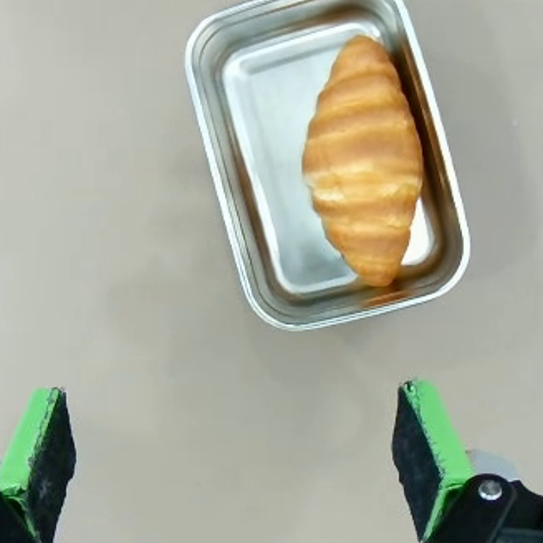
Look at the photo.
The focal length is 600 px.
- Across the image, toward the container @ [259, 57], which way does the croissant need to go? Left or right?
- Left
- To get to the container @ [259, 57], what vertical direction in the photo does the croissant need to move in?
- Up
